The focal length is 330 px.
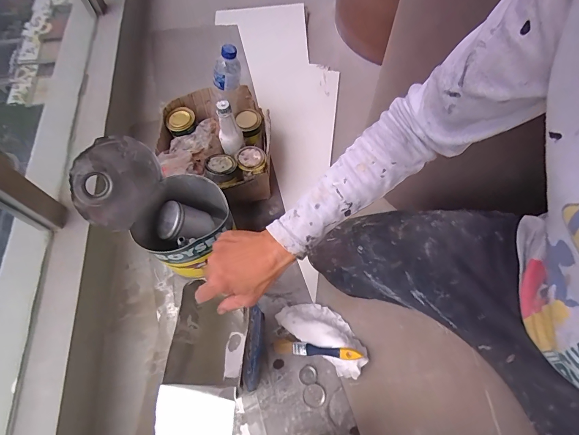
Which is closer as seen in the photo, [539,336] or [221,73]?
[539,336]

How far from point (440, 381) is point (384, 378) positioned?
10.5cm

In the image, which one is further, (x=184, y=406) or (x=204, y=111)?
(x=204, y=111)

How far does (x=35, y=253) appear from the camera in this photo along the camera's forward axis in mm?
639

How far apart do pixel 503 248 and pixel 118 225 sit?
59.3cm

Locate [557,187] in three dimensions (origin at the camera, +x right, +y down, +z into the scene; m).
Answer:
(0.200, -0.022, 0.247)

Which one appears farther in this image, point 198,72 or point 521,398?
point 198,72

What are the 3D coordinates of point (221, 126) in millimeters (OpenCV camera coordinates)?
(-148, -197, 720)

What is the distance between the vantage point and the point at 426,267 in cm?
50.5

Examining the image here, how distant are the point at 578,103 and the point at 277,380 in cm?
62.5

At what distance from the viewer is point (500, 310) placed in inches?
16.97

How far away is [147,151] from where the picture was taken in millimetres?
579

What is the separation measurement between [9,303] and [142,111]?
0.71 metres

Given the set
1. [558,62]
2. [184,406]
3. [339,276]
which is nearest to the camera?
[558,62]

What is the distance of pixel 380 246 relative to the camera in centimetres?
54.4

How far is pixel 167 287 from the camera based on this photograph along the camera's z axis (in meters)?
0.73

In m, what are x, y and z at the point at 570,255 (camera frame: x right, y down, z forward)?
(0.219, 0.030, 0.258)

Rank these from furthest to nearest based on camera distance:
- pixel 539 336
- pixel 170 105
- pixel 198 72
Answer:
pixel 198 72 → pixel 170 105 → pixel 539 336

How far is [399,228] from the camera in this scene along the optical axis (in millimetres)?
552

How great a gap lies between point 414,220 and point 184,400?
1.418ft

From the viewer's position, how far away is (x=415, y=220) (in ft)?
1.81

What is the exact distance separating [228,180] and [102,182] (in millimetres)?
273

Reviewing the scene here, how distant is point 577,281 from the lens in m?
0.26
